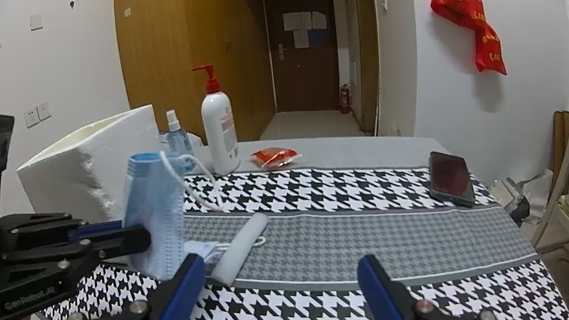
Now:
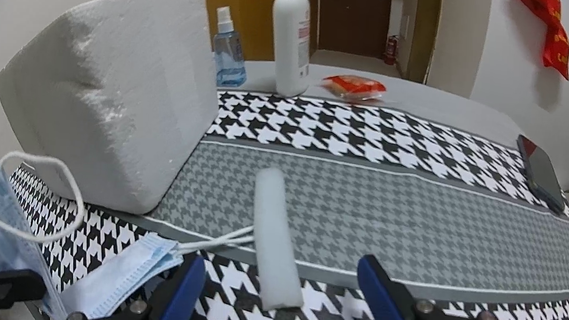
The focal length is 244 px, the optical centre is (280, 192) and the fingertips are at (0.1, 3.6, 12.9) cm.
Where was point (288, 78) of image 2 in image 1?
[221, 162]
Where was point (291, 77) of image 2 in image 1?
[223, 160]
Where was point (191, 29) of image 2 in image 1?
[146, 139]
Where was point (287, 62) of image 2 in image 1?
[217, 150]
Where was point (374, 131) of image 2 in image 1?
[282, 189]
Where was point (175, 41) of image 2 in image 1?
[137, 152]
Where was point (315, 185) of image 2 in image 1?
[233, 234]
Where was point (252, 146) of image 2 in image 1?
[196, 215]
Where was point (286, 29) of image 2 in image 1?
[213, 125]
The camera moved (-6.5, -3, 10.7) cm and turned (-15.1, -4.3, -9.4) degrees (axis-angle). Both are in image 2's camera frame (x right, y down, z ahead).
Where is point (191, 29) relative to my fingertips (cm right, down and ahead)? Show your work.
In image 1: (146, 139)
Lens distortion: too large to triangulate
Estimated depth ≈ 16.9 cm
Right of the camera ≈ -8.0 cm
Down from the camera ≈ -14.5 cm
From the fingertips = (right, down, depth) − fingertips = (-8.0, -14.5, 16.9) − (0.1, 3.6, 12.9) = (-8.1, -18.1, 4.0) cm
Between the fingers? no
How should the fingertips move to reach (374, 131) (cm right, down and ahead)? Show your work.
In image 1: (282, 189)
Lens distortion: too large to triangulate
Estimated depth ≈ 25.2 cm
Right of the camera ≈ 10.5 cm
Down from the camera ≈ -6.9 cm
From the fingertips = (right, down, depth) − fingertips = (10.5, -6.9, 25.2) − (0.1, 3.6, 12.9) = (10.4, -10.5, 12.3) cm
Between the fingers? no
